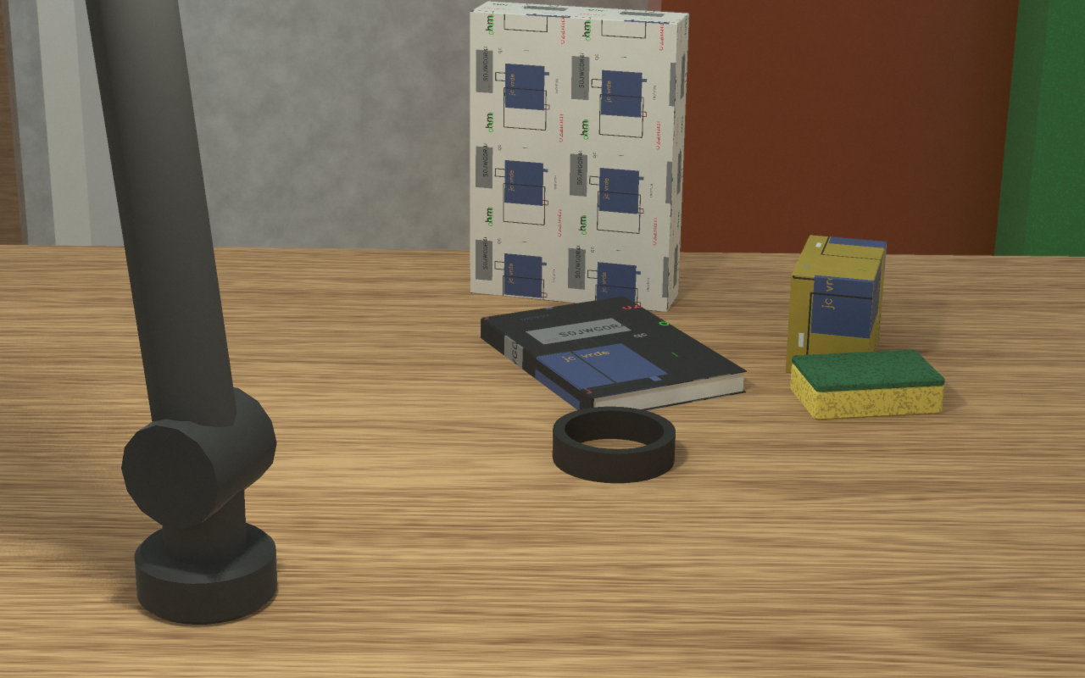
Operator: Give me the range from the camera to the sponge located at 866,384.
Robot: Close to 1.53 m.
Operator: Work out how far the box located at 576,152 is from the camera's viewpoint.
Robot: Approximately 1.76 m.
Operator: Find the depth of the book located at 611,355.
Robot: Its depth is about 1.62 m.
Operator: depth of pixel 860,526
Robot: 1.35 m from the camera.
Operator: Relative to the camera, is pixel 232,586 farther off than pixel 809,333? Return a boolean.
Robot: false
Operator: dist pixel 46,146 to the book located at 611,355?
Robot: My estimate is 2.78 m.
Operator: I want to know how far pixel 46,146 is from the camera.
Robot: About 4.12 m from the camera.
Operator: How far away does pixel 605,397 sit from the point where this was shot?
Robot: Depth: 1.53 m.
